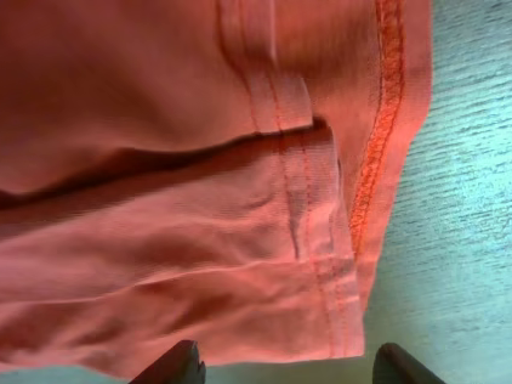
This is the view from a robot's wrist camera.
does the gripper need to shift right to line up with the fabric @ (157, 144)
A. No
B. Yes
A. No
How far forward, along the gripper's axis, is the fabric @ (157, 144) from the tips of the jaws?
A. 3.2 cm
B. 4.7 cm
B. 4.7 cm
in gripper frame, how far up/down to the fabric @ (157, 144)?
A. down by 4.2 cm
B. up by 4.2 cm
B. up by 4.2 cm
